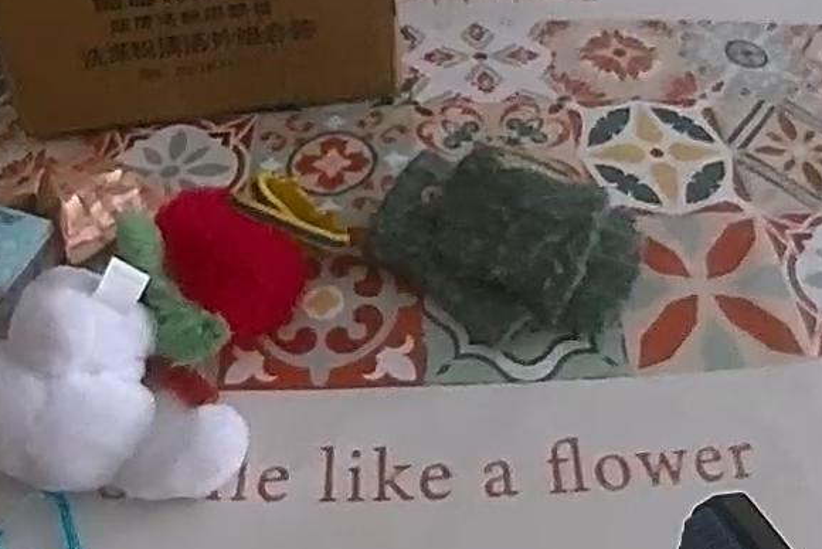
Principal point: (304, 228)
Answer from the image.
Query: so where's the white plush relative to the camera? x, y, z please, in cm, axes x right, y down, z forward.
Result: -10.4, 5.9, 32.3
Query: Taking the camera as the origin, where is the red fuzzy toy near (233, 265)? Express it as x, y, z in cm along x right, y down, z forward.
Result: -3.8, 0.5, 37.7
